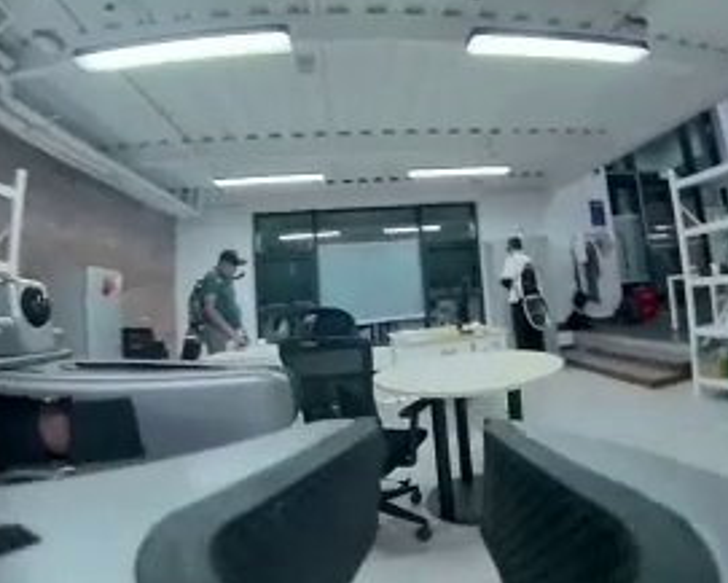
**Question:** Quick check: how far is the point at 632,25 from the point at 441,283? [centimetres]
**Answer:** 441.4 centimetres.

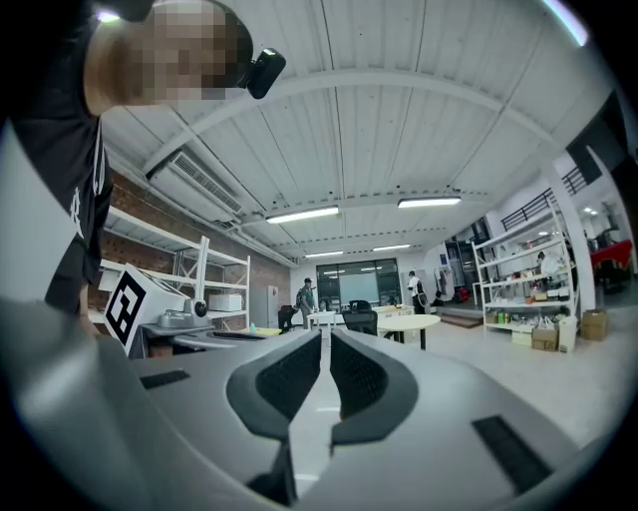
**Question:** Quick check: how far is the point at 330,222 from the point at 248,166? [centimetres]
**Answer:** 226.1 centimetres.

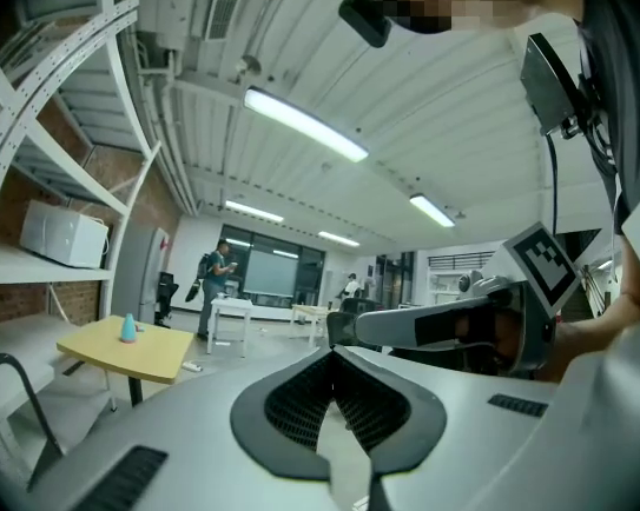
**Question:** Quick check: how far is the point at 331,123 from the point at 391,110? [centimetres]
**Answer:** 66.2 centimetres.

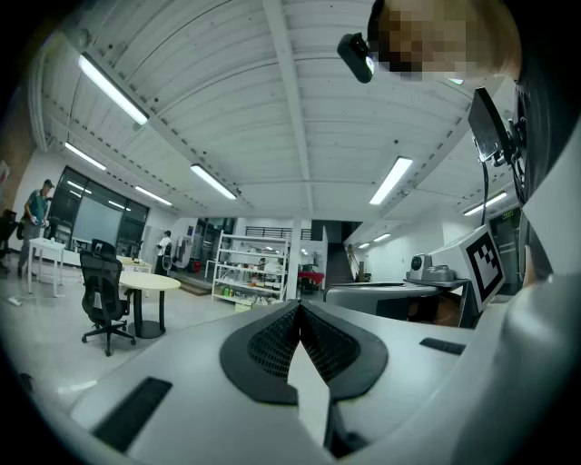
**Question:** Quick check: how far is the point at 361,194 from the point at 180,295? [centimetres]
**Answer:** 558.3 centimetres.

